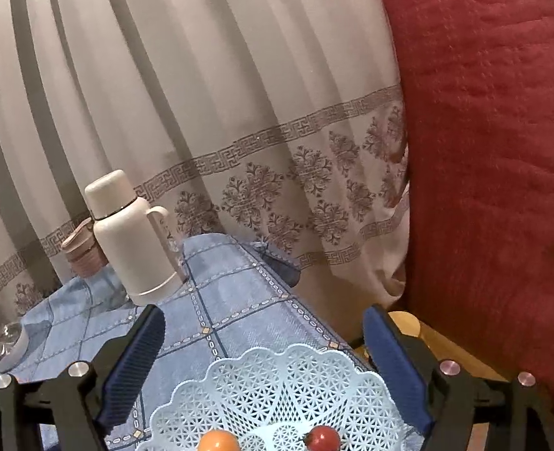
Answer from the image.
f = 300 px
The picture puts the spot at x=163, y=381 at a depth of 32 centimetres.
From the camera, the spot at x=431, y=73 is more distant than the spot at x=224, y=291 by 29 centimetres.
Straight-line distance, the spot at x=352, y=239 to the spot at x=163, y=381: 72 centimetres.
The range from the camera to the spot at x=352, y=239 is 91 centimetres.
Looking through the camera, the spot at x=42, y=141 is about 56 centimetres away.
